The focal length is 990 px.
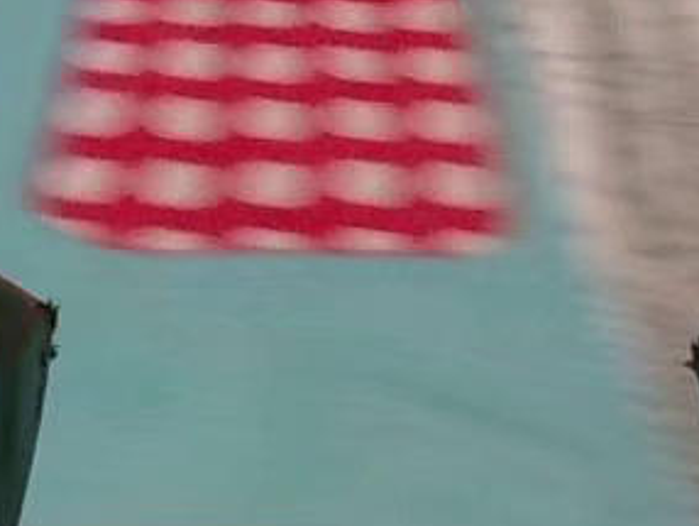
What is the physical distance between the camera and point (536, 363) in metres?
0.244

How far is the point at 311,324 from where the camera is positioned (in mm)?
245

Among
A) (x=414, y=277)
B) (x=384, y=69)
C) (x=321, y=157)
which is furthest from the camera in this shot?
(x=384, y=69)

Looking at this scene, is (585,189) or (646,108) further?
(646,108)

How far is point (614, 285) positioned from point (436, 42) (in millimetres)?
113

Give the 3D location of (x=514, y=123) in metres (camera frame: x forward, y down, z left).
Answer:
(0.315, -0.043, -0.050)

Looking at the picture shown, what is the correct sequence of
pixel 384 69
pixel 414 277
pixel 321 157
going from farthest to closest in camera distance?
pixel 384 69, pixel 321 157, pixel 414 277

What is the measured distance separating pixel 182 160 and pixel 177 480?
0.109 m

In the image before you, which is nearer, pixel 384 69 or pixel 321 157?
pixel 321 157

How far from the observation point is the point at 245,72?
318mm

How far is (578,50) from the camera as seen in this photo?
0.350 m

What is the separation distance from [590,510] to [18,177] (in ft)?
0.564

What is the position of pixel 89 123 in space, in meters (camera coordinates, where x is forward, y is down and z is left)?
(0.294, -0.041, 0.077)

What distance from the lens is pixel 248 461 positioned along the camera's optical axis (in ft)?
0.697

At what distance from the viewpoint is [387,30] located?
341 mm

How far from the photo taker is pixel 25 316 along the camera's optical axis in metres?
0.093

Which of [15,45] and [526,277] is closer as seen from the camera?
[526,277]

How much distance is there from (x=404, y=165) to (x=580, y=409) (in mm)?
93

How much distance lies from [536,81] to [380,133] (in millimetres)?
63

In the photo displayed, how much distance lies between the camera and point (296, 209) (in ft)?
0.903

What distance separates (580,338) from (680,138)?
0.329 feet

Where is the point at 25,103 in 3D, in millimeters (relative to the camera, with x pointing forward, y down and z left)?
(297, -47, 97)

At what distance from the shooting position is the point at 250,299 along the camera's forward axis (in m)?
0.250
